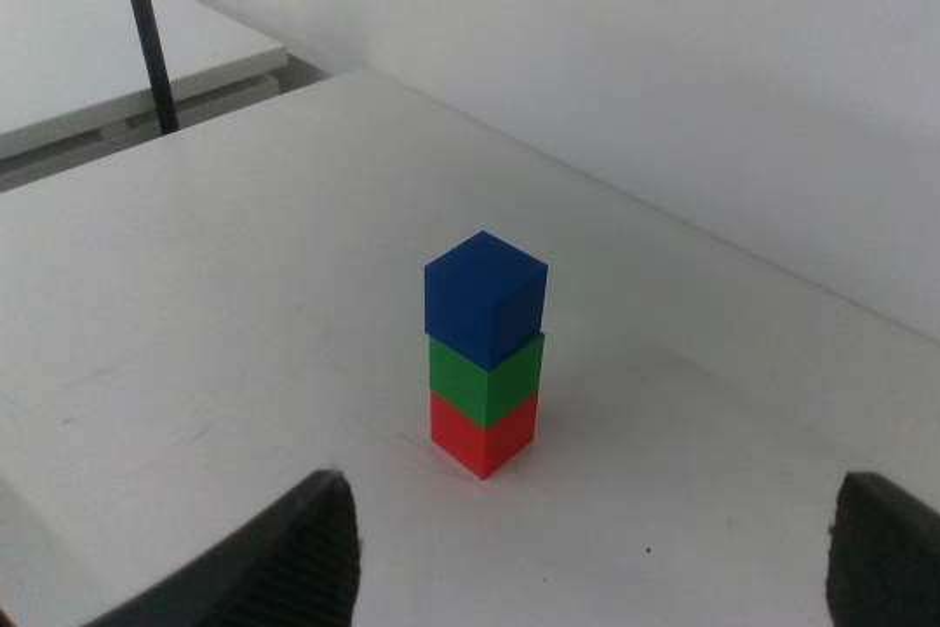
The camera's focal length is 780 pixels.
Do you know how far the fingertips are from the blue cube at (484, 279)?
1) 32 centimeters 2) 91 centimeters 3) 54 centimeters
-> 1)
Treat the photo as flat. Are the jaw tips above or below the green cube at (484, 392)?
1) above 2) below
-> 2)
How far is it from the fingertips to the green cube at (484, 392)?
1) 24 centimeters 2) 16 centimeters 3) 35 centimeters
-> 3)
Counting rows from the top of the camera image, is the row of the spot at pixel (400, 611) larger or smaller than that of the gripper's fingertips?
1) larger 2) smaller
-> 1)
